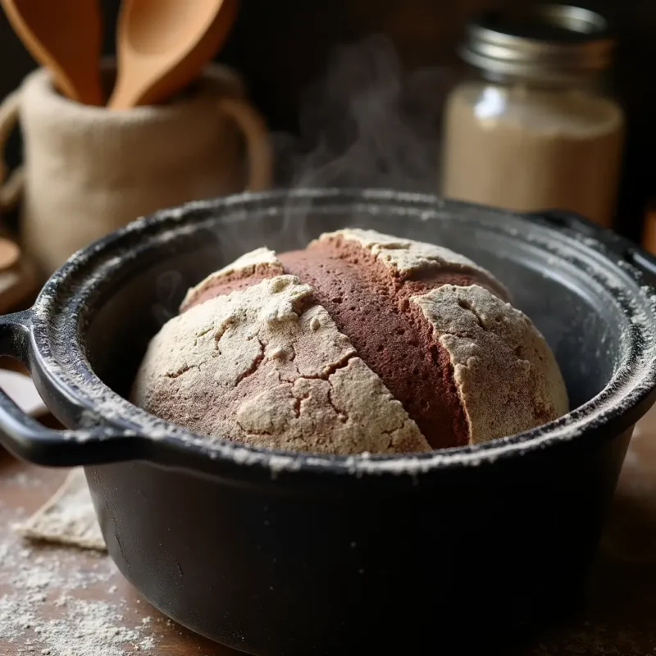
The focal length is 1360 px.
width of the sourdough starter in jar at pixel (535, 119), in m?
My estimate is 0.100 m.
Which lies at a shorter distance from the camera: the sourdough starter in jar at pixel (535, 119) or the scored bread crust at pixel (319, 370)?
The scored bread crust, by the look of it.
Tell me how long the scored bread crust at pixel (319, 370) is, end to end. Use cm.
Best guess, 16.8 cm.
